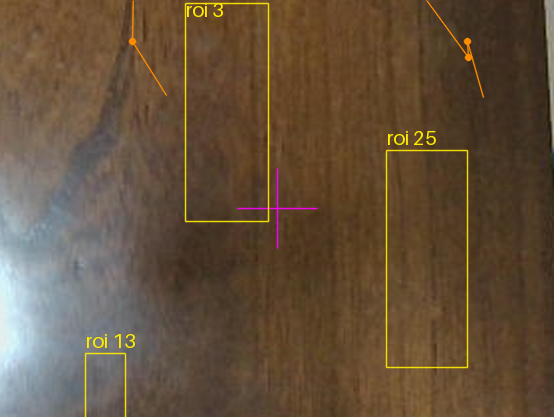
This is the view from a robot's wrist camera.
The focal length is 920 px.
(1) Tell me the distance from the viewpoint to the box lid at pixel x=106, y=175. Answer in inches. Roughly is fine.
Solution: 11 inches.
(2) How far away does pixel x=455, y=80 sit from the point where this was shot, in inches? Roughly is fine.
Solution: 11 inches.
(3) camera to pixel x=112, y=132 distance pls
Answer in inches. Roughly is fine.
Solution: 11 inches.
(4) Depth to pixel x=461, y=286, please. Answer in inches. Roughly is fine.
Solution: 11 inches.
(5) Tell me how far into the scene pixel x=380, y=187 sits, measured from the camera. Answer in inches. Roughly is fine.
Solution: 11 inches.
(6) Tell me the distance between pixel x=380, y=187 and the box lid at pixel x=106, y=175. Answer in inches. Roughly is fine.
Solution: 3 inches.
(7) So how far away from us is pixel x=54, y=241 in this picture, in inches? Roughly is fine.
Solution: 11 inches.
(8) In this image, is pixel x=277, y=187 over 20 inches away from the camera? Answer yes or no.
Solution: No.
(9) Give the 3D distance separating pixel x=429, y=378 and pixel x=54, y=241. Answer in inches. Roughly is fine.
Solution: 5 inches.
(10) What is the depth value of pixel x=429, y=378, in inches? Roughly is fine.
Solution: 11 inches.
